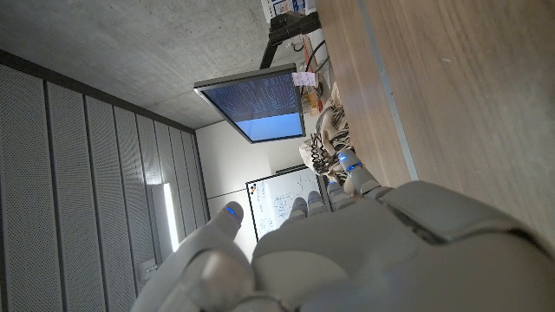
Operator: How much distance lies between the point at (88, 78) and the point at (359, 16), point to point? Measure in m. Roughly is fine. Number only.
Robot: 1.7
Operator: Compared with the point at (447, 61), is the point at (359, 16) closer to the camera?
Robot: no
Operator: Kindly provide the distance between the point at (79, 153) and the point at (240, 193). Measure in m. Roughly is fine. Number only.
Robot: 1.5
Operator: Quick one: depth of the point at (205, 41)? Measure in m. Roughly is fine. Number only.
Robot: 1.2
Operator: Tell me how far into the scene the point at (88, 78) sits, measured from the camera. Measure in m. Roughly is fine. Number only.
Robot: 1.3
